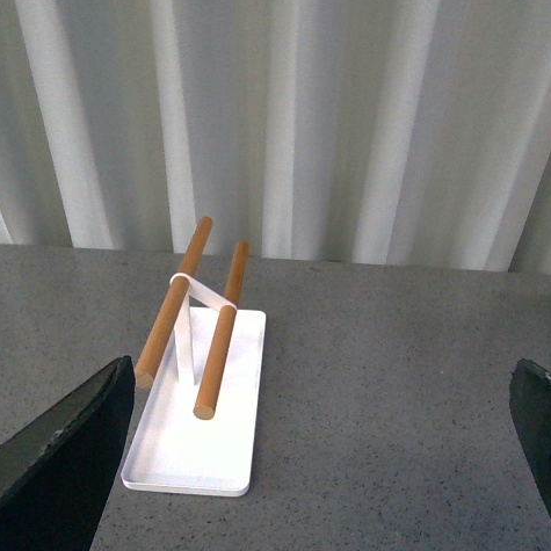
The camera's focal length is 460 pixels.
Q: Must the jaws be moved left so they line up with the tray seen at x=195, y=435? Return a boolean.
A: True
